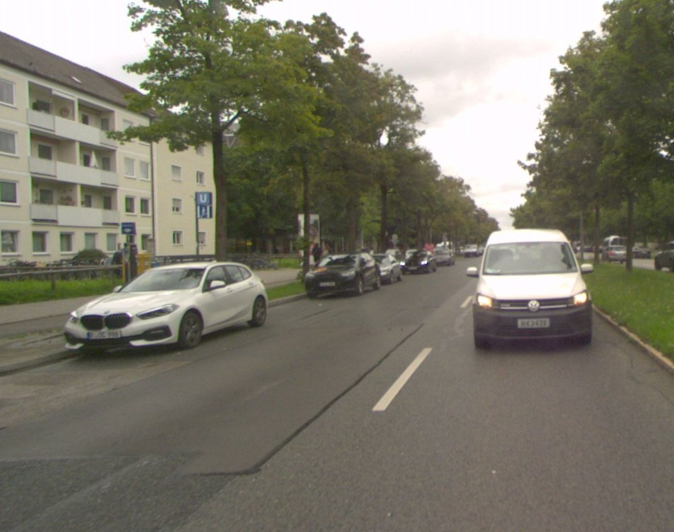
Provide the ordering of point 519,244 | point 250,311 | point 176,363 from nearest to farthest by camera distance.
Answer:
1. point 519,244
2. point 176,363
3. point 250,311

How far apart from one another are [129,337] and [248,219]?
199 feet

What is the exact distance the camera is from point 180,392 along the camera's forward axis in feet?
26.3

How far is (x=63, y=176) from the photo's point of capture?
44.3 meters

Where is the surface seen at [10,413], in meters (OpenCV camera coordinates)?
(-3.42, 1.66, 7.93)

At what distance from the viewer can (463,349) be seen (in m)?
8.93

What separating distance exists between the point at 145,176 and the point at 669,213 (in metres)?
58.4

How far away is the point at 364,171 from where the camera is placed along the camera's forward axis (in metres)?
31.2

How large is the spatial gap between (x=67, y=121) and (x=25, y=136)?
359cm

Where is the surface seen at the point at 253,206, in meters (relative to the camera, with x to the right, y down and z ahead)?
(-7.76, -6.57, 68.24)

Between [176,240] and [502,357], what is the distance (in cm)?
5172

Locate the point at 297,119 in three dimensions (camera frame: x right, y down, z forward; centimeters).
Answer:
(-86, -429, 1775)

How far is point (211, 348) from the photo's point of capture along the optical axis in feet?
38.0

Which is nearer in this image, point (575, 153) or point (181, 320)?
point (181, 320)

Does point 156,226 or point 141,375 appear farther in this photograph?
point 156,226

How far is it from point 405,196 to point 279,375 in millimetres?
32791

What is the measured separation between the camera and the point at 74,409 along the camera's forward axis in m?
7.72

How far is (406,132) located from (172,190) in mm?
28240

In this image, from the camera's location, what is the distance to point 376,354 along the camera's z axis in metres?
9.20

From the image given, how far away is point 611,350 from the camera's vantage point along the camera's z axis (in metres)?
7.81

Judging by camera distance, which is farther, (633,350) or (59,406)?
(59,406)

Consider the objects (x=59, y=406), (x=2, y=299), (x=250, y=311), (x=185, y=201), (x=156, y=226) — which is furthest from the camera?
(x=185, y=201)

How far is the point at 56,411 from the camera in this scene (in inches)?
305
